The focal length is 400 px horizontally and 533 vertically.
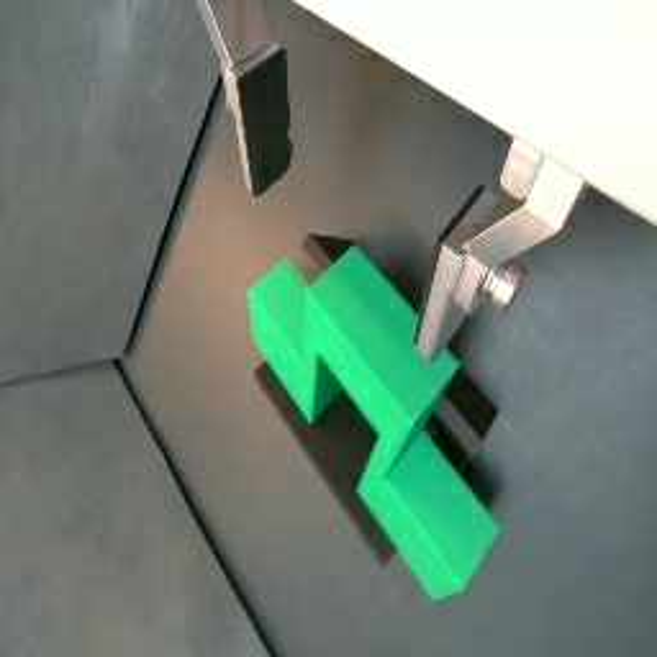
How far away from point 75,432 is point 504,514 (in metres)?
0.37

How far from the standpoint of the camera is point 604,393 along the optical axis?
194mm

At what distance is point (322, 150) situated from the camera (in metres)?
0.27

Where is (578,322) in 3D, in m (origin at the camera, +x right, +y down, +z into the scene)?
(0.128, -0.002, 0.198)

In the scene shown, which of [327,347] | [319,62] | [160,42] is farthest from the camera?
[160,42]

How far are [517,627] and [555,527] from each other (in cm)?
5.1

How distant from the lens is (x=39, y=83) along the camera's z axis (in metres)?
0.29

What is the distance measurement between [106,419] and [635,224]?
0.42 metres

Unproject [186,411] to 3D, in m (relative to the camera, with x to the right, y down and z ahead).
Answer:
(-0.121, 0.056, 0.359)

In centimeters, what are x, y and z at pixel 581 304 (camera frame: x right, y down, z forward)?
(12.9, -0.9, 19.7)

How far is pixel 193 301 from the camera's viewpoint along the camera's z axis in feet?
1.13

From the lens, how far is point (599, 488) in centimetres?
19.8

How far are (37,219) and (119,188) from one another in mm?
71

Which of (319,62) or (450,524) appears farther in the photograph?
(319,62)

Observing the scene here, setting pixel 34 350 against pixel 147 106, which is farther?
pixel 34 350

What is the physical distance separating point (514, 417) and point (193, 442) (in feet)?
0.86

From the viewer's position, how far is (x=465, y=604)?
0.24 meters

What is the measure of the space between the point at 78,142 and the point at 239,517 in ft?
0.85

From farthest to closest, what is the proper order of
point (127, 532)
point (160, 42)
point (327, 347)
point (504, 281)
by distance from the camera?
point (127, 532)
point (160, 42)
point (327, 347)
point (504, 281)

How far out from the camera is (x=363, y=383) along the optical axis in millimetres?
166

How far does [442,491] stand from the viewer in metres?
0.20

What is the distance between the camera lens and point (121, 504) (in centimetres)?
35.4
